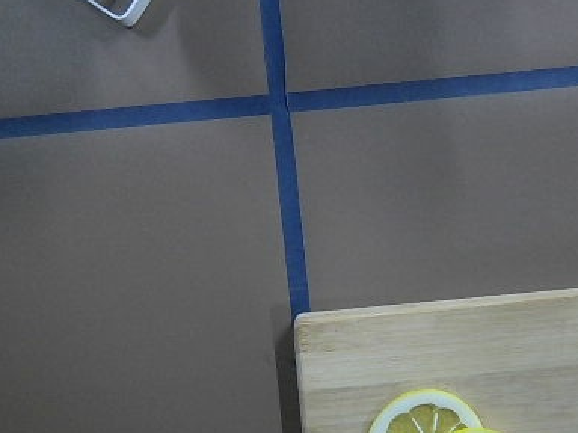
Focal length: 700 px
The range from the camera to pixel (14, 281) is 0.36 m.
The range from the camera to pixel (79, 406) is 0.36 m.
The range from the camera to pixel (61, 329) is 0.36 m.
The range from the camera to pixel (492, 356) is 0.33 m.
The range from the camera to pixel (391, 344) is 0.34 m.
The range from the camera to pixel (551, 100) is 0.35 m.
